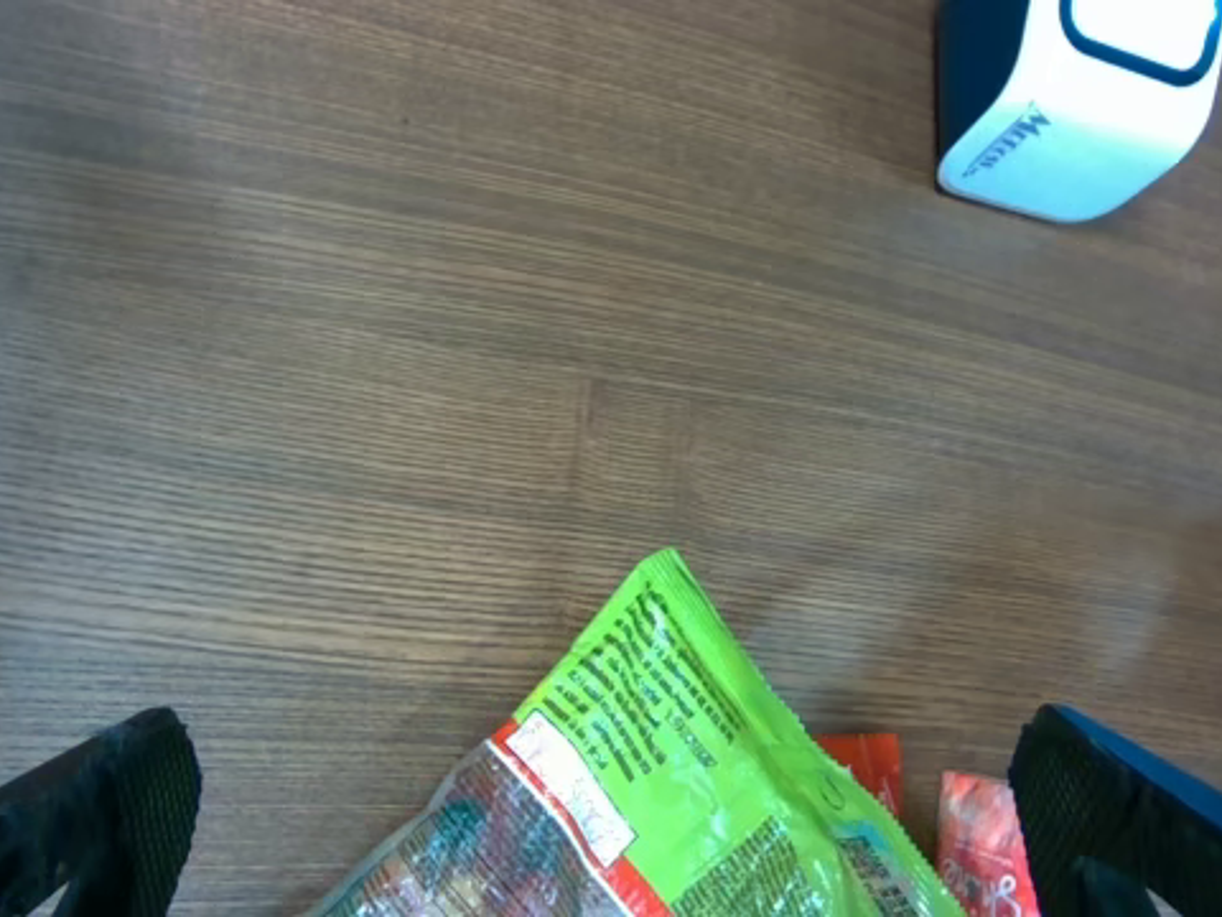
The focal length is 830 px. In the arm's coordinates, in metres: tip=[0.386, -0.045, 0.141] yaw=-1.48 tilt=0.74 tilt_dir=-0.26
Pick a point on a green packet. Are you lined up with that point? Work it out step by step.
Green packet: pixel (650, 801)
Going straight down, the gripper lands at: (447, 695)
Error right in the picture ≈ 0.054 m
Error up in the picture ≈ -0.028 m
Picture right, in the arm's axes = (cos(yaw), sin(yaw)) = (cos(-1.48), sin(-1.48)) = (0.091, -0.996)
Picture up, in the arm's axes = (-sin(yaw), cos(yaw)) = (0.996, 0.091)
Move = error right * picture right + error up * picture up = 0.054 * (0.091, -0.996) + (-0.028) * (0.996, 0.091) = (-0.023, -0.056) m
Goal = tip + move = (0.386, -0.045) + (-0.023, -0.056) = (0.363, -0.101) m
Distance to move = sqrt((-0.023)^2 + (-0.056)^2) = 0.061 m
Lined up (within 0.02 m)? 0.061 >= 0.02, so no
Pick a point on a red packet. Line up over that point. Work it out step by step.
Red packet: pixel (866, 750)
Going straight down, the gripper lands at: (447, 695)
Error right in the picture ≈ 0.137 m
Error up in the picture ≈ -0.018 m
Picture right, in the arm's axes = (cos(yaw), sin(yaw)) = (cos(-1.48), sin(-1.48)) = (0.091, -0.996)
Picture up, in the arm's axes = (-sin(yaw), cos(yaw)) = (0.996, 0.091)
Move = error right * picture right + error up * picture up = 0.137 * (0.091, -0.996) + (-0.018) * (0.996, 0.091) = (-0.005, -0.138) m
Goal = tip + move = (0.386, -0.045) + (-0.005, -0.138) = (0.381, -0.183) m
Distance to move = sqrt((-0.005)^2 + (-0.138)^2) = 0.138 m
Lined up already (within 0.02 m)? 0.138 >= 0.02, so no
